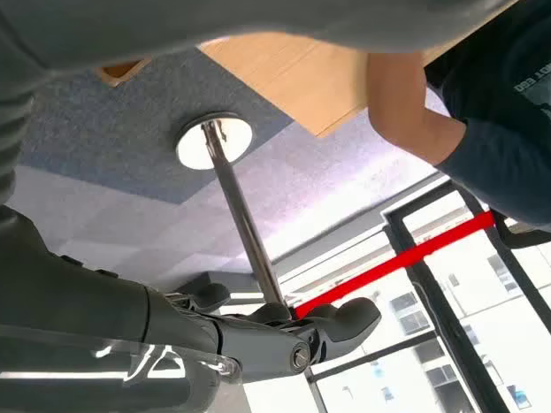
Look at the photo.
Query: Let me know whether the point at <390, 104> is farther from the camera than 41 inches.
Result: no
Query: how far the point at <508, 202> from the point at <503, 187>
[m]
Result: around 0.028 meters
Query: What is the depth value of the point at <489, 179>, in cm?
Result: around 58.1 centimeters
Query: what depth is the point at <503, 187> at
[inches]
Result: around 22.9 inches
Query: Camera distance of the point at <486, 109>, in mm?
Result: around 689 millimeters
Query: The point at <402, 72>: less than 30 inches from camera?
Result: yes
